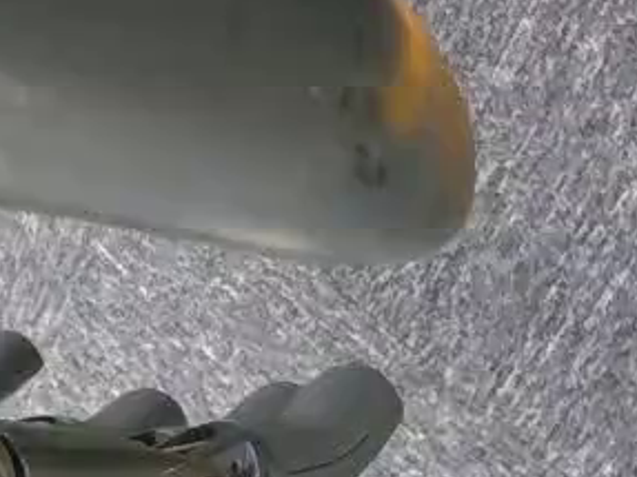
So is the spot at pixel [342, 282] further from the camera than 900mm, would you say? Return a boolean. false
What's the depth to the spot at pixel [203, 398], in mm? about 771mm
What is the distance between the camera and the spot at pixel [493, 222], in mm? about 617mm
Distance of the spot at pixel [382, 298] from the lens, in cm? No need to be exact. about 67cm
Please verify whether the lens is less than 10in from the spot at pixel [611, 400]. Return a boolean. false
